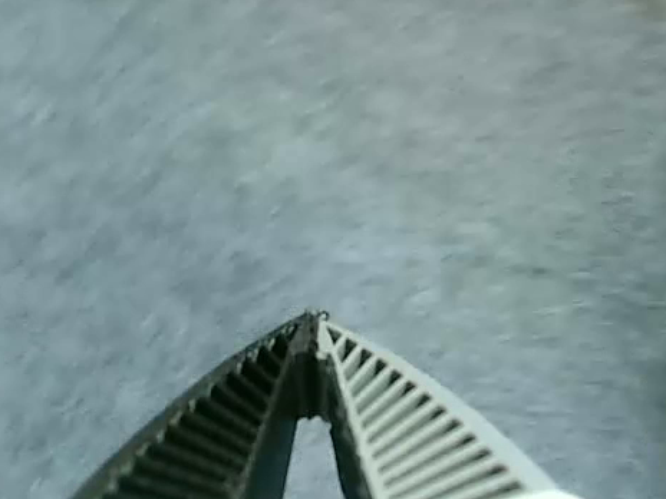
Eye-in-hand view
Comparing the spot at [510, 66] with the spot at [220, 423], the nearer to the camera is the spot at [220, 423].
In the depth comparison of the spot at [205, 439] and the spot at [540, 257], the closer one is the spot at [205, 439].
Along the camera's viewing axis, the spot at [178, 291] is 8.6 inches out.
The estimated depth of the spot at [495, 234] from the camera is 9.0 inches.
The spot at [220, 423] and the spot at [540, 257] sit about 6.0 inches from each other.
